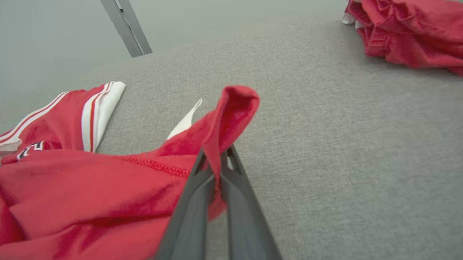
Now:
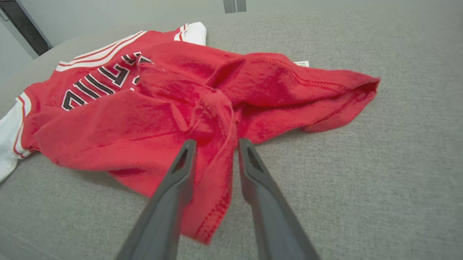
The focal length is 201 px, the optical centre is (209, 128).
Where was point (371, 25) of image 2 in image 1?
[234, 62]
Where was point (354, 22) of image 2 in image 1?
[220, 61]
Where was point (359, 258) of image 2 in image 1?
out of view
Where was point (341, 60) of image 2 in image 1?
[201, 112]
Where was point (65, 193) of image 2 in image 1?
out of view
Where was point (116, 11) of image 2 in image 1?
[15, 73]
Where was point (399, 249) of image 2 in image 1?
out of view
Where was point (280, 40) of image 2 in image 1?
[151, 96]
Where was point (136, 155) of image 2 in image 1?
out of view
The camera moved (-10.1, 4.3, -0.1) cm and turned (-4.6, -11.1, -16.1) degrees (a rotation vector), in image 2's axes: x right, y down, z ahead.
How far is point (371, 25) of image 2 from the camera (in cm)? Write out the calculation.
Same point in image 1: (234, 62)
Lens distortion: too large to triangulate
Estimated depth ≈ 25.2 cm
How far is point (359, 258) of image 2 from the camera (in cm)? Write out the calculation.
Same point in image 1: out of view, so can't triangulate
Estimated depth ≈ 10.8 cm
